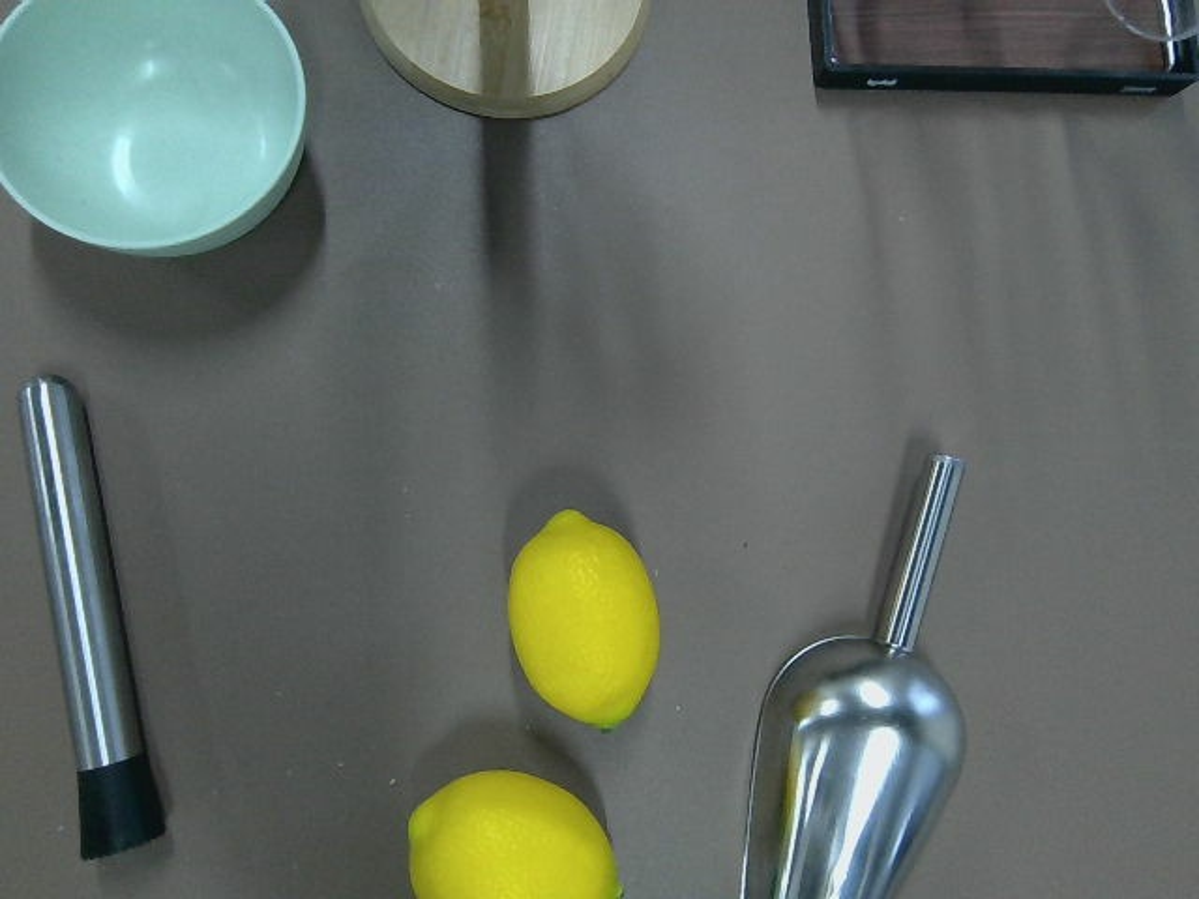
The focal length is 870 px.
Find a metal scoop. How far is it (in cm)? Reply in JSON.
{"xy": [858, 744], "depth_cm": 39.0}
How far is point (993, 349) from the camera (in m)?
0.448
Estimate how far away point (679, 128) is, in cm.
44.9
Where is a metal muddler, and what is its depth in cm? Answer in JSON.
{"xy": [118, 796], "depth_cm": 35.7}
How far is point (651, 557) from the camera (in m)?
0.416
